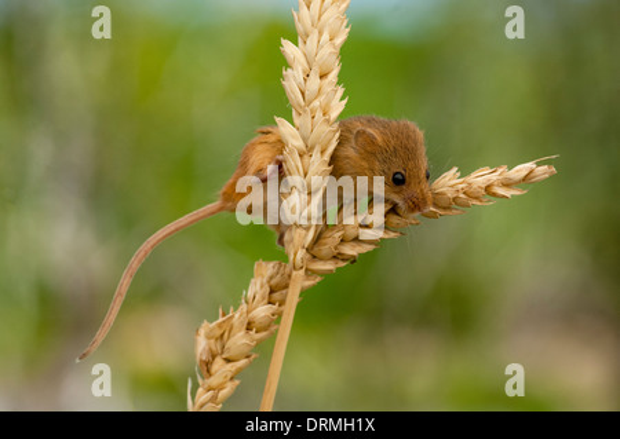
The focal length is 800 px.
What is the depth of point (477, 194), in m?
0.210
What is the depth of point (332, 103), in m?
0.198
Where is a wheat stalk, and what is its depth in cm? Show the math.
Pixel: (324, 259)
Edges: (197, 361), (550, 157)
Size in pixels = √((550 - 197)² + (361 - 157)²) = 408 px
Actual size ≈ 10.3 cm
Distance from the camera = focal length × actual size / size in pixels = 800 × 10.3 / 408 = 20.2 cm
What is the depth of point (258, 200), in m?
0.286
